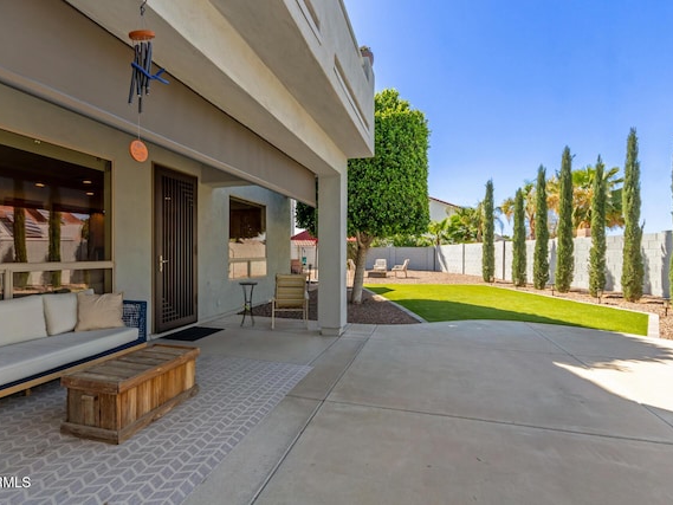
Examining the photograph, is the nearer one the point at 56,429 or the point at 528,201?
the point at 56,429

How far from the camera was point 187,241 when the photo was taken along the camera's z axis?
21.8ft

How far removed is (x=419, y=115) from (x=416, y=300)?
18.0 feet

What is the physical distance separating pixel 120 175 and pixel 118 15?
3773mm

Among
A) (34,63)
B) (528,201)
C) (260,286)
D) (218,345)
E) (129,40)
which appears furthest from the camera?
(528,201)

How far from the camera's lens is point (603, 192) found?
11802mm

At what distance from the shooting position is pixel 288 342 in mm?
5575

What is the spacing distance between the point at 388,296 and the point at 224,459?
9.55 metres

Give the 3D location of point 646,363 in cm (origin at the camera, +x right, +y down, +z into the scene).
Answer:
(427, 154, 471)

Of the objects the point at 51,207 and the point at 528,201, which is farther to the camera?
the point at 528,201

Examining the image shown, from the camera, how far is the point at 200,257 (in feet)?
23.0

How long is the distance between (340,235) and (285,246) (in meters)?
5.19

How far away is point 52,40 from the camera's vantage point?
197 cm

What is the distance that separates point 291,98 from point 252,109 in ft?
2.72

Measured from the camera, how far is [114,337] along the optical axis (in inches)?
152

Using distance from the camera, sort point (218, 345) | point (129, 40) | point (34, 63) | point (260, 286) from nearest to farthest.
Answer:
point (34, 63), point (129, 40), point (218, 345), point (260, 286)

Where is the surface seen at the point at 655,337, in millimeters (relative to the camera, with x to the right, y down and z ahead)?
(5835, 1561, 6255)

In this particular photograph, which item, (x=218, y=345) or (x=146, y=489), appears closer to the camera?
(x=146, y=489)

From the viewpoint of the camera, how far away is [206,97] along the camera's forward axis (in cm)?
315

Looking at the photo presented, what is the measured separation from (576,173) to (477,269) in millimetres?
7042

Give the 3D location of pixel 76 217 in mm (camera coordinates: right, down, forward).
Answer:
(-3787, -514, 4675)

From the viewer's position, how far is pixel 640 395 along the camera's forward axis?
12.1 feet

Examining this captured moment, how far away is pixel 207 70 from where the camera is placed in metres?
2.63
